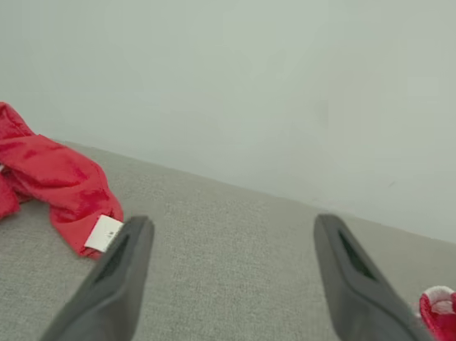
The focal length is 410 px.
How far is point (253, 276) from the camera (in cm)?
30.0
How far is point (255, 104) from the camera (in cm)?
62.0
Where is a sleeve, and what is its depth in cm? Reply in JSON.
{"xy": [53, 176], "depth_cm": 29.1}
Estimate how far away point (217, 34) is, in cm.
58.0
